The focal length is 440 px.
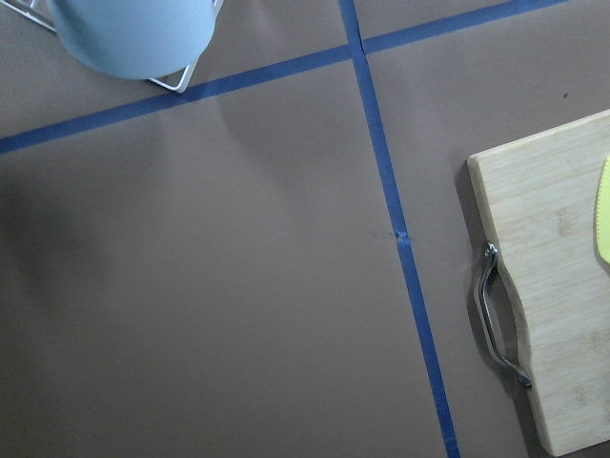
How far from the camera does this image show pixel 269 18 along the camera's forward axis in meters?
0.292

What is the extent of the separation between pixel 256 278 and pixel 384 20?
0.637 feet

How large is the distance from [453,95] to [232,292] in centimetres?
20.4

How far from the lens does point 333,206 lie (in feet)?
1.008

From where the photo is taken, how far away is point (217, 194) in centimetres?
30.2

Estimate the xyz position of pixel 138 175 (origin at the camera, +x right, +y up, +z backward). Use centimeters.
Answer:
(-11.2, 3.8, -29.8)

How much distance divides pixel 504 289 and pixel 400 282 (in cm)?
7.6

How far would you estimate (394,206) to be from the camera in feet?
1.016

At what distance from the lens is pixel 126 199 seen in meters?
0.299

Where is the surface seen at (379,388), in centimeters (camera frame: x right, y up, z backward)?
(5.4, -11.5, -32.4)

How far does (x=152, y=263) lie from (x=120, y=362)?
74mm

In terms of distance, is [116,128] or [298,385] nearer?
[116,128]

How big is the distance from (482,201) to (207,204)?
0.616 feet

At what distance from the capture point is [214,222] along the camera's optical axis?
11.96 inches

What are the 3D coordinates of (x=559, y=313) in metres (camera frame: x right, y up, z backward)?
(0.177, -0.057, -0.309)

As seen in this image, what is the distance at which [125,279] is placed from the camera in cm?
30.4

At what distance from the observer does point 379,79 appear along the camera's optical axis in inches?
11.78

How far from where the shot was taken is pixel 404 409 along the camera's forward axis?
32.7 centimetres

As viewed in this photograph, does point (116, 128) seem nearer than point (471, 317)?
Yes

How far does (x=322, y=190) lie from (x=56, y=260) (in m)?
0.187

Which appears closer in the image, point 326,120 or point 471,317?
point 326,120
